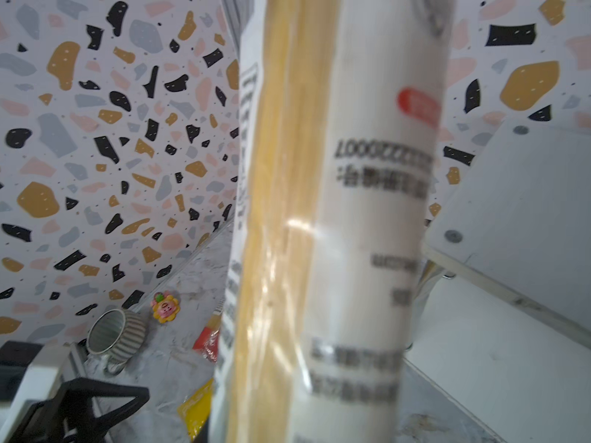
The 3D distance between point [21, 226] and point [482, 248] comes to 0.708m.
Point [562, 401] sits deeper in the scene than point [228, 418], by 0.289m.
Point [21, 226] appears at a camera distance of 0.451m.
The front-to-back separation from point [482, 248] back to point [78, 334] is 0.399m.
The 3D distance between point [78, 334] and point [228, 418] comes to 0.779m.
